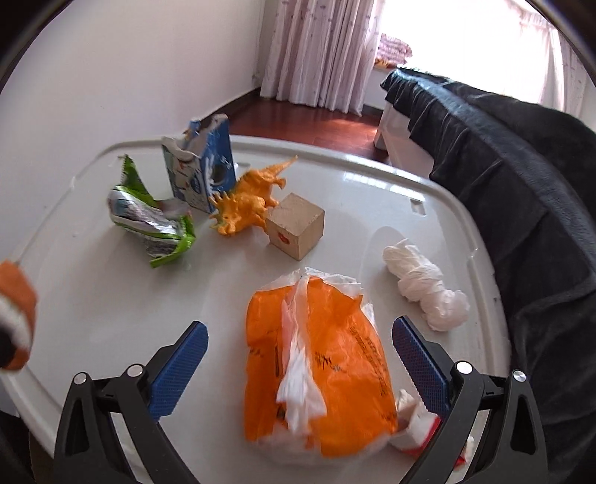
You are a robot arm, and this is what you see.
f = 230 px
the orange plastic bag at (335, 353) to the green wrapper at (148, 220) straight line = 15.6 cm
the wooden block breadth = 4.9 cm
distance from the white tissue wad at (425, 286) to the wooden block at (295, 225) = 11.0 cm
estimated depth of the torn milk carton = 16.3 cm
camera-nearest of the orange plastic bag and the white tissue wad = the orange plastic bag
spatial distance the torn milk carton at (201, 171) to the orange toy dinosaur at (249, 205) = 5.0 cm
